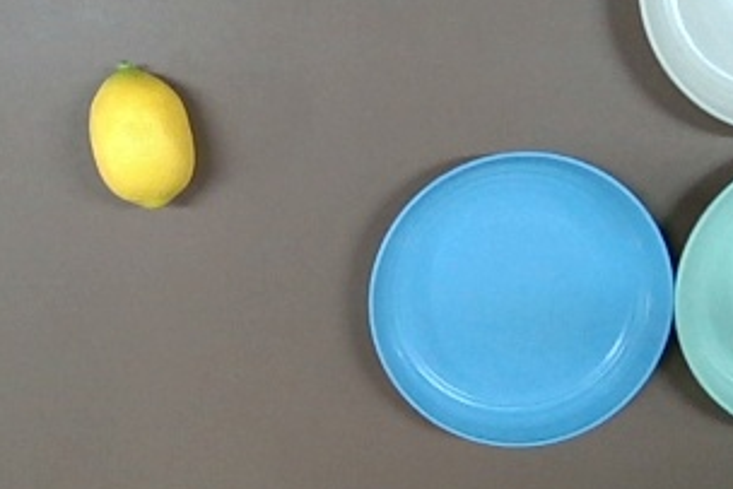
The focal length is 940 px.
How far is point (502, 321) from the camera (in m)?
0.628
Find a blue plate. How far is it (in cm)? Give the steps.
Position in the image: (522, 287)
Endpoints: (370, 298), (671, 298)
Size in pixels = 671 - 370 = 301 px
Physical size: about 19.5 cm
Distance = focal length * physical size / size in pixels = 940 * 19.5 / 301 = 60.9 cm
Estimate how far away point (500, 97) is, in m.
0.611
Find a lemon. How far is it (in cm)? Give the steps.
Position in the image: (141, 124)
Endpoints: (142, 68), (142, 205)
Size in pixels = 205 - 68 = 137 px
Physical size: about 8.3 cm
Distance = focal length * physical size / size in pixels = 940 * 8.3 / 137 = 56.9 cm
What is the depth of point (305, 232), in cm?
63.1
